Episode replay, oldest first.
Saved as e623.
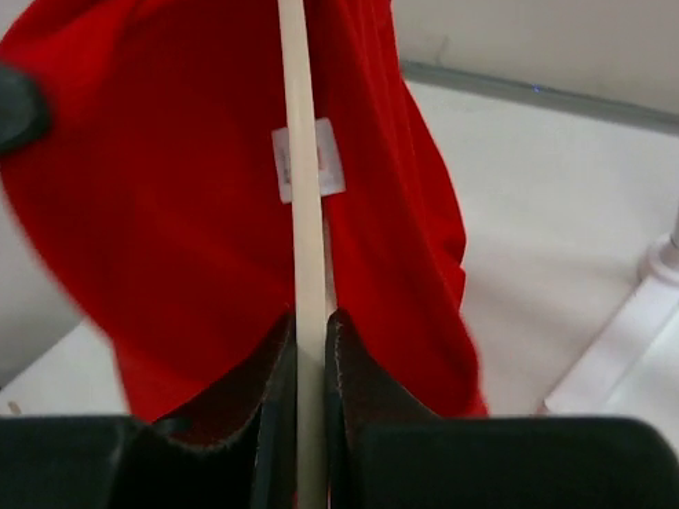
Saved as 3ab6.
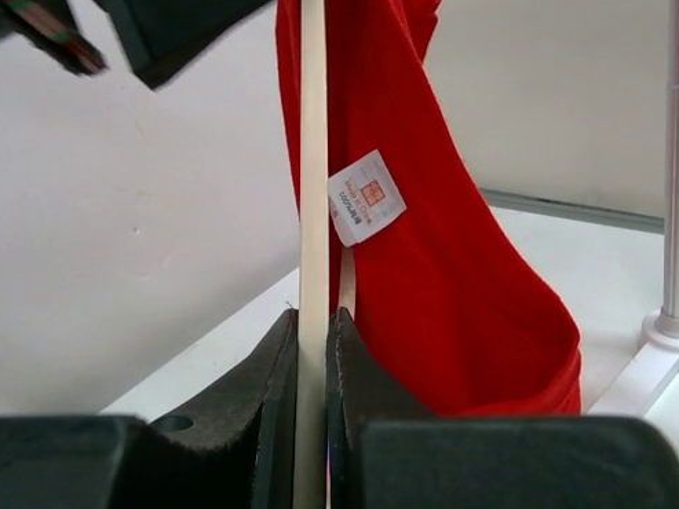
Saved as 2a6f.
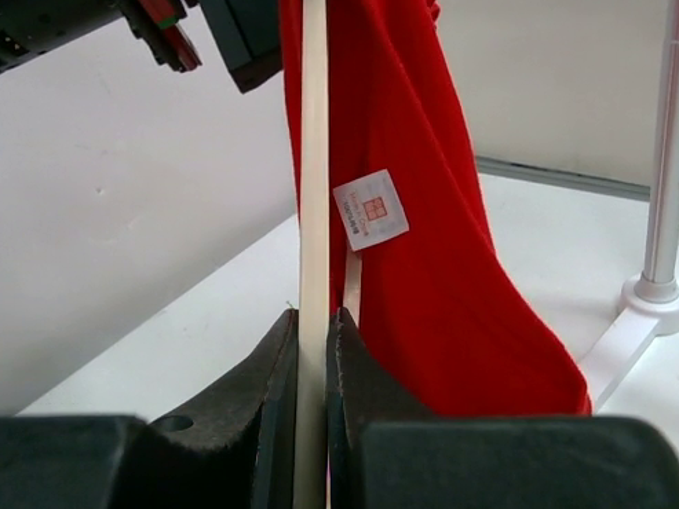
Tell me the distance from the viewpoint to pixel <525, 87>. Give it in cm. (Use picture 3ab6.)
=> 72 cm
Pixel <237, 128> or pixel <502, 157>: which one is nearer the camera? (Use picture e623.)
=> Pixel <237, 128>
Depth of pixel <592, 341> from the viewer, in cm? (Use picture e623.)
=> 45 cm
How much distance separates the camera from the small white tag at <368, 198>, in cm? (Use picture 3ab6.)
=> 19 cm
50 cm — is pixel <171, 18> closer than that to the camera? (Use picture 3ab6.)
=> Yes
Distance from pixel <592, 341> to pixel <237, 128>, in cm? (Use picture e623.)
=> 38 cm
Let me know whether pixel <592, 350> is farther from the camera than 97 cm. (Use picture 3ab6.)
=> No
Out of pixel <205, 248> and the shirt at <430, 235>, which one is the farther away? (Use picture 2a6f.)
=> Pixel <205, 248>
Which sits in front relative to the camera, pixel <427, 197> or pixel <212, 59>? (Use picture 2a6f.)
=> Pixel <427, 197>
